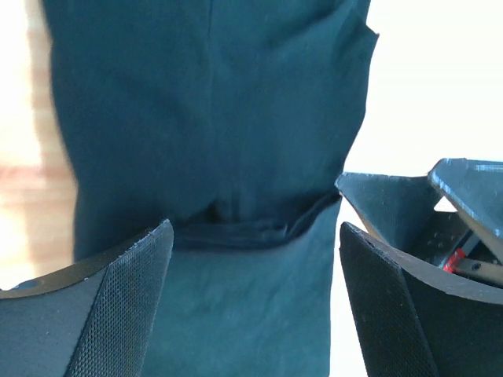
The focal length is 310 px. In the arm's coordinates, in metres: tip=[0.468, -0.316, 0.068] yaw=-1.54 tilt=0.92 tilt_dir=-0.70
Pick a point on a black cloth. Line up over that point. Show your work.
Black cloth: pixel (210, 114)
Going straight down, the gripper lands at: (207, 212)
Gap right in the image: about 0.004 m
Gap up in the image: about 0.057 m
Image right, in the arm's axes = (cos(yaw), sin(yaw)) = (cos(-1.54), sin(-1.54)) = (0.031, -1.000)
Image up, in the arm's axes = (-sin(yaw), cos(yaw)) = (1.000, 0.031)
Move = gap right * image right + gap up * image up = 0.004 * (0.031, -1.000) + 0.057 * (1.000, 0.031) = (0.057, -0.002) m
Target = tip + move = (0.468, -0.316) + (0.057, -0.002) = (0.525, -0.318) m
Distance to move = sqrt(0.057^2 + (-0.002)^2) = 0.057 m
Lined up already (within 0.02 m)? 0.057 >= 0.02, so no
